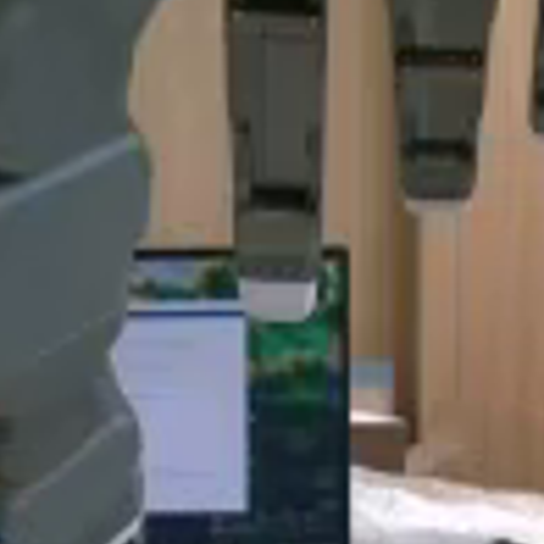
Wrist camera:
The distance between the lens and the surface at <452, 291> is 2.5m.
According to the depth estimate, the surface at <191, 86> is 2.7m from the camera.
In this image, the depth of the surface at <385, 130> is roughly 2.7m.
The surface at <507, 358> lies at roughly 2.5m from the camera.
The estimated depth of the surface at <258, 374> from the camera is 1.0m.
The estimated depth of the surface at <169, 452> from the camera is 1.0m.
